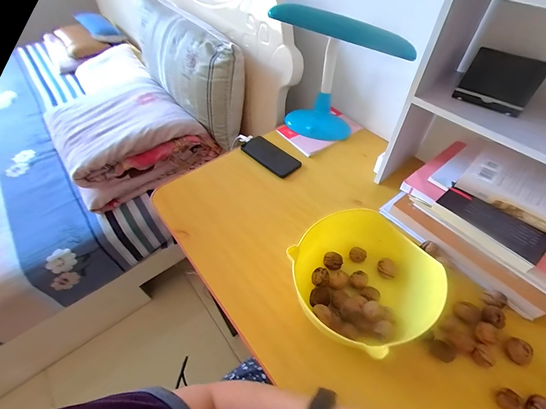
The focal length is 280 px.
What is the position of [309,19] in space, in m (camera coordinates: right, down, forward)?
(0.063, -0.319, 0.475)

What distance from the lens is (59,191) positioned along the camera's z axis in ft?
3.321

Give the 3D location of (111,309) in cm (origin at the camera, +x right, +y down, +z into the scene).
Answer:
(-62.2, 40.4, 106.3)

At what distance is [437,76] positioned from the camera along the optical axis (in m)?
0.503

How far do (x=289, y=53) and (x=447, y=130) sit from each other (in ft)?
1.471

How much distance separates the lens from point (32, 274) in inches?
31.79

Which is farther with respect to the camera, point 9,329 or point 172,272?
point 172,272

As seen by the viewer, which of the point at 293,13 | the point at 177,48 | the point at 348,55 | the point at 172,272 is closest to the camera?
the point at 293,13

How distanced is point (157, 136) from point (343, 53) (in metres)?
0.569

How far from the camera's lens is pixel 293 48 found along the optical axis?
72.8 centimetres

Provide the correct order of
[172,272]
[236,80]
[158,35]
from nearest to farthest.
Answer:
[236,80], [158,35], [172,272]

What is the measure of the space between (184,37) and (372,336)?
96.4cm

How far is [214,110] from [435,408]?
890mm

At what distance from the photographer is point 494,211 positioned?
0.435 m

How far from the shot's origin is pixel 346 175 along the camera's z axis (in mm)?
715

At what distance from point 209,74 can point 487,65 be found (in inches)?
26.56

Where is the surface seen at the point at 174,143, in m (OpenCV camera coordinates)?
(-0.313, -0.193, 0.878)

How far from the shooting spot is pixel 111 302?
3.416 ft

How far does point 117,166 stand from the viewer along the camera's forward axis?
0.847 metres

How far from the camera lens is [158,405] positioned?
9.91 inches

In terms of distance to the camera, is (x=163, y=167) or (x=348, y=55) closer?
(x=348, y=55)

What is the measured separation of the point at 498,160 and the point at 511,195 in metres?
0.080

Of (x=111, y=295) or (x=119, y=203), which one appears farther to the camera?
(x=111, y=295)
